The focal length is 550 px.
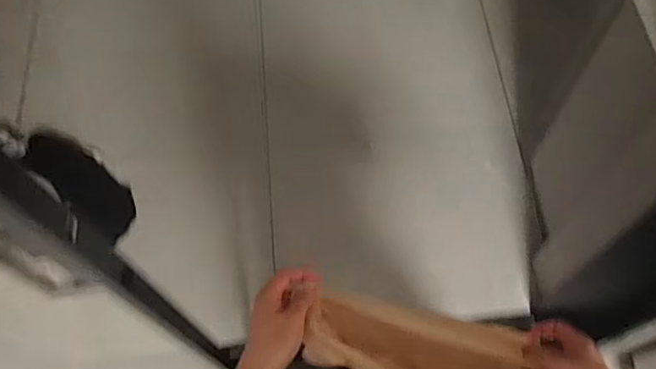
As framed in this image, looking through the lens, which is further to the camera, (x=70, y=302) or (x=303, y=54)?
(x=303, y=54)

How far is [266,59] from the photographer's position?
193.1 cm

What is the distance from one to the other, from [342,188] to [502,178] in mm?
485

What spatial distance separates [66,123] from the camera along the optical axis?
6.303ft

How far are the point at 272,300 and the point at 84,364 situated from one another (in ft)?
3.867

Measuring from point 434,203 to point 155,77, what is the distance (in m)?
1.105

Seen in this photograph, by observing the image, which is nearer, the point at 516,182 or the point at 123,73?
the point at 516,182

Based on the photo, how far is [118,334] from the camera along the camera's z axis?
1.470 meters

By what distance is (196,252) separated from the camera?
5.340ft

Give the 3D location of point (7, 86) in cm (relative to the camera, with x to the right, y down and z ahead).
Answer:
(-114.7, -34.4, 205.3)

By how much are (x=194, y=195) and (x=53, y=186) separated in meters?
0.409

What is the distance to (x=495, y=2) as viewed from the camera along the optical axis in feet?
6.357

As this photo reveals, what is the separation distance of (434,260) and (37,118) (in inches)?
57.59

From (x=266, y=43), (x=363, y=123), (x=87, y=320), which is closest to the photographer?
(x=87, y=320)

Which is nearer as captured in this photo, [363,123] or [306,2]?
[363,123]

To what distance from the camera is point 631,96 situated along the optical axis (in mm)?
1025

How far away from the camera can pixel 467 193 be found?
163.1 cm

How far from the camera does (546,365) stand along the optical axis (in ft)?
1.754

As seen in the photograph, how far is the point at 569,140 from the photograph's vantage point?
1267mm

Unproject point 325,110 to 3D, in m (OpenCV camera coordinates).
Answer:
(-0.007, -0.239, 1.819)

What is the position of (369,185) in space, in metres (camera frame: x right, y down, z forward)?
(0.133, 0.006, 1.707)

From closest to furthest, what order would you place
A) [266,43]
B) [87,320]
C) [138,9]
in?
1. [87,320]
2. [266,43]
3. [138,9]

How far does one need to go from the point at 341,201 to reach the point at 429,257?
32.2cm
